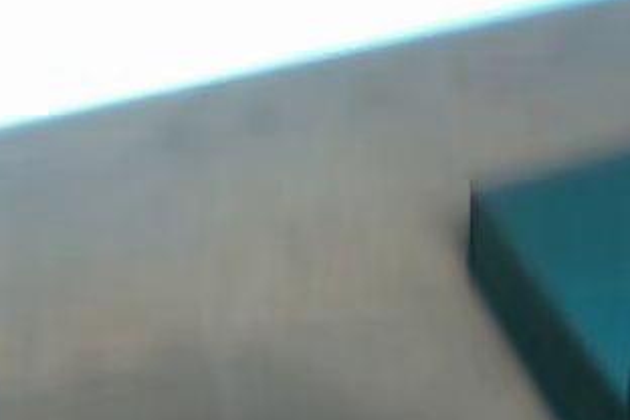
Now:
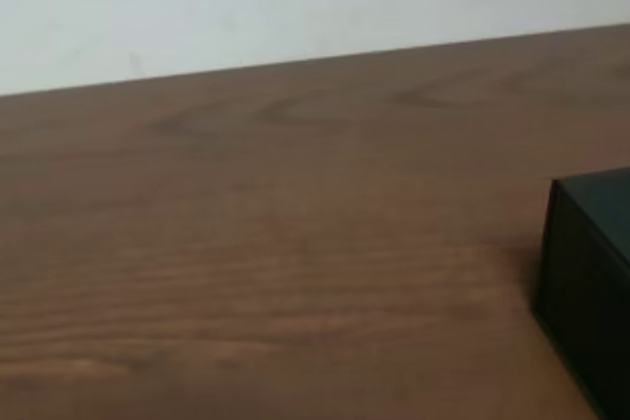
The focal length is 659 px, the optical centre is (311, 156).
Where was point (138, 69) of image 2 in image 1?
[131, 82]
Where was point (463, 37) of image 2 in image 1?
[411, 25]
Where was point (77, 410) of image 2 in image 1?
[132, 378]
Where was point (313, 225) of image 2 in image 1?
[294, 214]
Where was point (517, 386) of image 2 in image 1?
[452, 328]
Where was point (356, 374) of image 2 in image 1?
[334, 331]
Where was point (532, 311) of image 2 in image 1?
[464, 270]
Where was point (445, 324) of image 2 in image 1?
[399, 286]
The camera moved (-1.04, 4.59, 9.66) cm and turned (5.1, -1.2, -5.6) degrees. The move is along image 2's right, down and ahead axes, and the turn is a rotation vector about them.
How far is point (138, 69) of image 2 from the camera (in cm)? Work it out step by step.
Same point in image 1: (131, 82)
Lens distortion: small
Without the rotation = (131, 82) rotated by (-5.1, 1.2, 5.6) degrees = (152, 125)
Shift in y = 125 - 69 = 56 px
Pixels from centre = 125 - 156 = -31 px
Depth = (focal length * move down - pixels from centre * move ahead) / shift = (659 * 4.59 - (-31) * 9.66) / 56 = (3024.81 - (-299.46)) / 56 = 3324.27 / 56 = 59.4 cm
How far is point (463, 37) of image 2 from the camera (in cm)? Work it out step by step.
Same point in image 1: (411, 25)
Lens distortion: small
Without the rotation = (411, 25) rotated by (-5.1, 1.2, 5.6) degrees = (433, 96)
Shift in y = 96 - 37 = 59 px
Pixels from centre = 96 - 156 = -60 px
Depth = (focal length * move down - pixels from centre * move ahead) / shift = (659 * 4.59 - (-60) * 9.66) / 59 = (3024.81 - (-579.6)) / 59 = 3604.41 / 59 = 61.1 cm
